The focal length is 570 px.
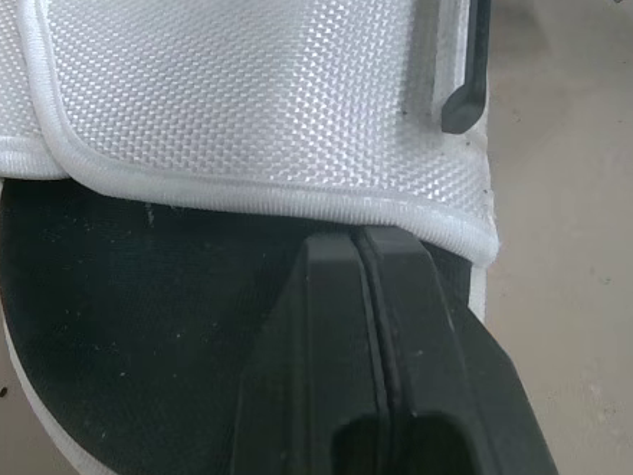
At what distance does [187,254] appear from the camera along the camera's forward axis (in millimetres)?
103

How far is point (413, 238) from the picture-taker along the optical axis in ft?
0.27

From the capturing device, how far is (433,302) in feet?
0.21

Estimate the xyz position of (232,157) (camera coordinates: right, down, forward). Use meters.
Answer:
(-0.014, -0.014, 0.095)

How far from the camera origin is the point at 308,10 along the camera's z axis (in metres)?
0.10

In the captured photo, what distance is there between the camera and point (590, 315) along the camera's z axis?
0.11 meters

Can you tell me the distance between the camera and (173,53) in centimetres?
10.5

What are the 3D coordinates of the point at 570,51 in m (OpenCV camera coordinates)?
(0.068, -0.050, 0.149)

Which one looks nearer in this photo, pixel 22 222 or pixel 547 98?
pixel 22 222

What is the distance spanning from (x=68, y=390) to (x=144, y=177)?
0.126ft

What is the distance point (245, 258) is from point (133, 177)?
0.079 ft

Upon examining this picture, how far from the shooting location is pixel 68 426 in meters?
0.10

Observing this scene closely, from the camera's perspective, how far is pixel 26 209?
0.12 metres

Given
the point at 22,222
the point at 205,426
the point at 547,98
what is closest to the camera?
the point at 205,426

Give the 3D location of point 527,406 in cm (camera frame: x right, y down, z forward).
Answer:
(2.3, 1.8, 6.2)

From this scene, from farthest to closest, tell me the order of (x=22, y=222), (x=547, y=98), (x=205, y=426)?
(x=547, y=98), (x=22, y=222), (x=205, y=426)

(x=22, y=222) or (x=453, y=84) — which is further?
(x=22, y=222)

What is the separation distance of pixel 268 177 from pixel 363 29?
3.5 cm

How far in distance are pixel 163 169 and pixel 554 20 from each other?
122 millimetres

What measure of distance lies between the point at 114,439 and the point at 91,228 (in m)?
0.04

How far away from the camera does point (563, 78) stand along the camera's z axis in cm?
14.4

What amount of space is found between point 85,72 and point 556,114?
0.11 meters

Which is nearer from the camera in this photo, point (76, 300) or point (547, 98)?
point (76, 300)
